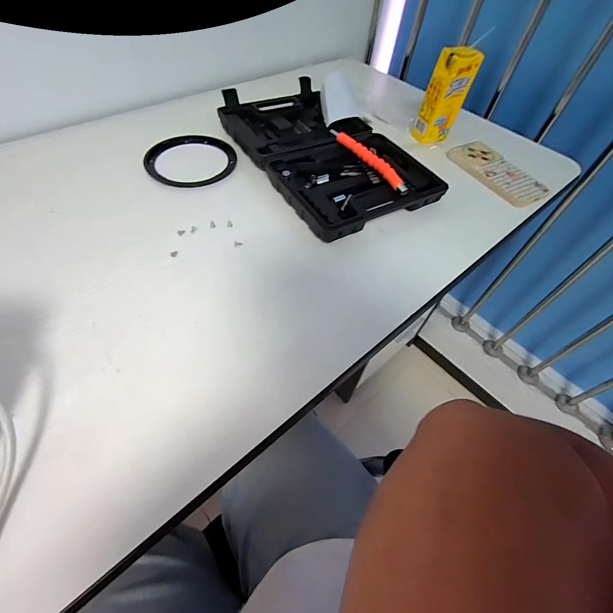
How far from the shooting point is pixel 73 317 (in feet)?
1.080

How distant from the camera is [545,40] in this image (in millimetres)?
628

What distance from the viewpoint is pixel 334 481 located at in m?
0.465

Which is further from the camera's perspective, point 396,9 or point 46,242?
point 396,9

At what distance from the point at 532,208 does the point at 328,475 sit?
502 millimetres

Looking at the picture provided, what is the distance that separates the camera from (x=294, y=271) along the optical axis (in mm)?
423

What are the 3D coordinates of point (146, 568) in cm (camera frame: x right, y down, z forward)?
(-18.7, 30.7, 38.2)

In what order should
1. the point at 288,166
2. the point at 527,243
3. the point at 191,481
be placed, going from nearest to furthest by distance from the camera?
the point at 191,481 → the point at 288,166 → the point at 527,243

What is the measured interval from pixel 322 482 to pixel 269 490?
0.075m

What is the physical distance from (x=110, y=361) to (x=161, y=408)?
6.4 centimetres

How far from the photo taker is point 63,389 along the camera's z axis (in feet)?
0.938

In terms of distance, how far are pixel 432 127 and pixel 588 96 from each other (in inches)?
16.55

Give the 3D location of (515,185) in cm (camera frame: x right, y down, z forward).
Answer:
(32.3, -18.7, 50.5)

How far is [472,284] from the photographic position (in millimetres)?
1083

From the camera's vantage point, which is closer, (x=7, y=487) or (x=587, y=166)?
(x=7, y=487)

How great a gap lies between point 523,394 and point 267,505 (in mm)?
970

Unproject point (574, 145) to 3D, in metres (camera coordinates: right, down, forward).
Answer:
(0.597, -0.358, 0.726)

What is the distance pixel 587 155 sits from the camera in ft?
2.252

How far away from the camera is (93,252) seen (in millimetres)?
384

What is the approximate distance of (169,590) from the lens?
14.54 inches

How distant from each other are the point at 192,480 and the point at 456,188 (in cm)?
58.2

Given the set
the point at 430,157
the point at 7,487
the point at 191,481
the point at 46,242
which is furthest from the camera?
the point at 430,157

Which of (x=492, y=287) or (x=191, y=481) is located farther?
(x=492, y=287)
